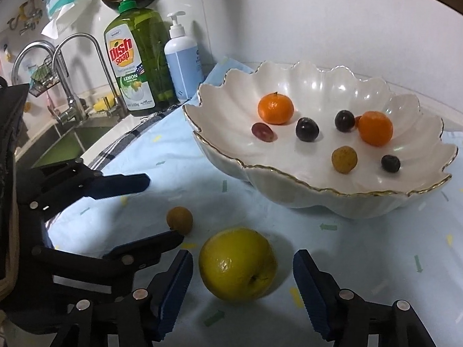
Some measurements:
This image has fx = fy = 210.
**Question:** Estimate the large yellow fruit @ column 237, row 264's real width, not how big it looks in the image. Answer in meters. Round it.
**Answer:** About 0.04 metres

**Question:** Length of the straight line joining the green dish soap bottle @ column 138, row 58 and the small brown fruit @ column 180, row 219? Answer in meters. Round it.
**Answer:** About 0.31 metres

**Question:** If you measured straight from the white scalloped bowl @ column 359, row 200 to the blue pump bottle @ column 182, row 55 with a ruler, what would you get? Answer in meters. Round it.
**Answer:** About 0.35 metres

